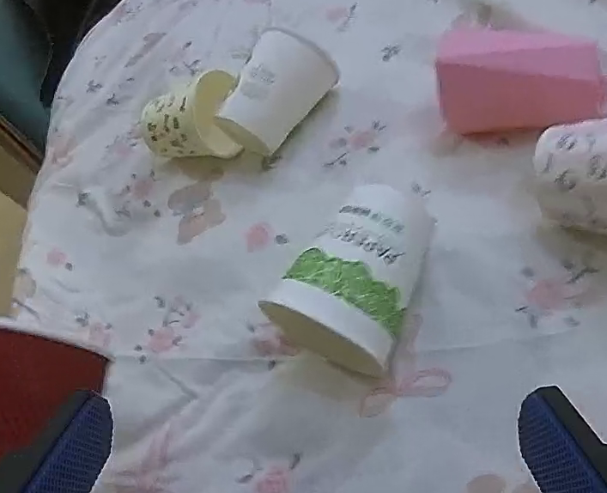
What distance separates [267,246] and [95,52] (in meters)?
0.44

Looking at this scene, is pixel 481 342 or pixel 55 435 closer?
pixel 55 435

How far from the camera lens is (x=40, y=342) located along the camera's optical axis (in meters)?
0.18

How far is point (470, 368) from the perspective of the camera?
0.25 metres

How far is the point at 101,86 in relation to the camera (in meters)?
0.56

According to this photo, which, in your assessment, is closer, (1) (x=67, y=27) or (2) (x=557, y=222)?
(2) (x=557, y=222)

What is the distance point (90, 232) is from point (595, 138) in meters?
0.40

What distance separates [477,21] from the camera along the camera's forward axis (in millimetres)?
372

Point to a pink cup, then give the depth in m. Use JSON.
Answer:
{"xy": [516, 80], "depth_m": 0.275}

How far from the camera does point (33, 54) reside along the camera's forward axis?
23.63 inches

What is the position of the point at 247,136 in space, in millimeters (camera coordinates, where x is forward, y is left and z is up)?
(370, 40, 78)

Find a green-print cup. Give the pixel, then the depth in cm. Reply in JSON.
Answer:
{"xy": [352, 276], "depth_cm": 24.4}

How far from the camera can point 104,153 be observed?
0.49 meters

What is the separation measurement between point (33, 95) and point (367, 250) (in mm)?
543

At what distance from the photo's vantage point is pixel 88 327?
1.292ft

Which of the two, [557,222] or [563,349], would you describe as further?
[557,222]

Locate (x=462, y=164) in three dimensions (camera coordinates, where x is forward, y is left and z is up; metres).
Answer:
(0.318, -0.099, 0.051)

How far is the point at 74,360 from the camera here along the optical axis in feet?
0.61

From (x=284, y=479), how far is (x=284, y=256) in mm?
140

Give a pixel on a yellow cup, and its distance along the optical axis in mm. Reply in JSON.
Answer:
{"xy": [185, 118], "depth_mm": 382}
